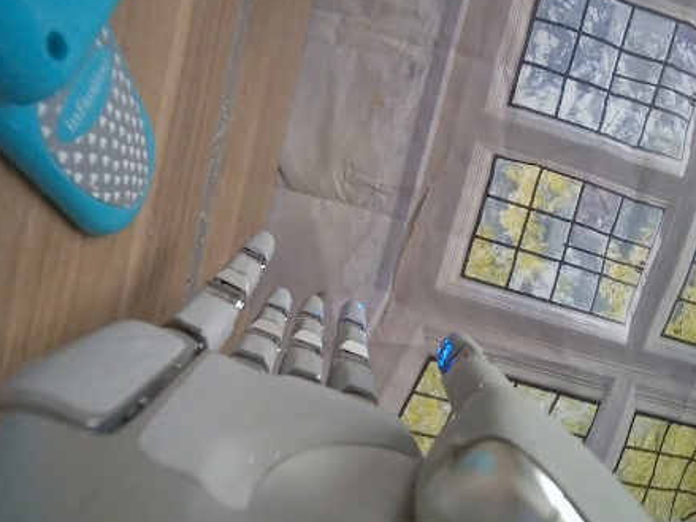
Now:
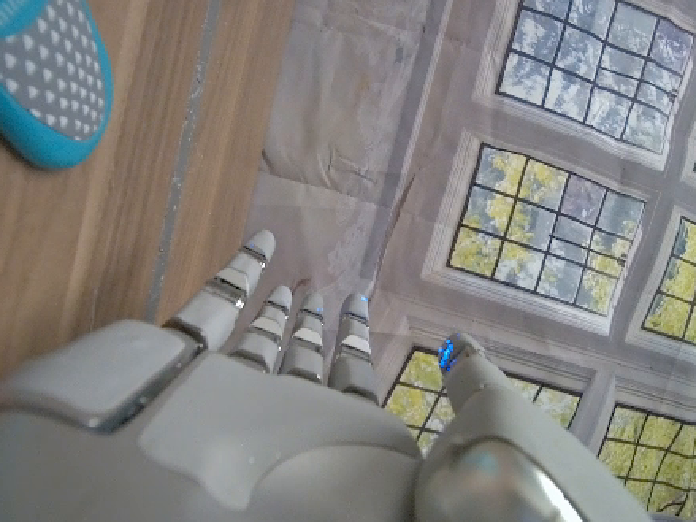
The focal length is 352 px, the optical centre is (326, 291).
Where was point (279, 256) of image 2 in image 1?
[295, 267]
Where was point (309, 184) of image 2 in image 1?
[324, 198]
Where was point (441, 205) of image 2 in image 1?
[455, 217]
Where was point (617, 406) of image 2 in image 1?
[637, 415]
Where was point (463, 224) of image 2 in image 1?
[477, 235]
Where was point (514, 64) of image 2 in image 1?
[527, 75]
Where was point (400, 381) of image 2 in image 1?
[416, 391]
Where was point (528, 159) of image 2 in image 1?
[542, 169]
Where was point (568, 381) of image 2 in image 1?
[585, 389]
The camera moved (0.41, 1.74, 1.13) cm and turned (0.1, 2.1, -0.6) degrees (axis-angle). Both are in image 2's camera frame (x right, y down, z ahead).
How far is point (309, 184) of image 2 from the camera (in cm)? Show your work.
Match in image 1: (324, 198)
Lens distortion: small, but non-square pixels can throw off triangulation
Estimated depth ≈ 49.5 cm
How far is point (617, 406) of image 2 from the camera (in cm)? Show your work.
Match in image 1: (637, 415)
Lens distortion: small, but non-square pixels can throw off triangulation
Estimated depth ≈ 56.2 cm
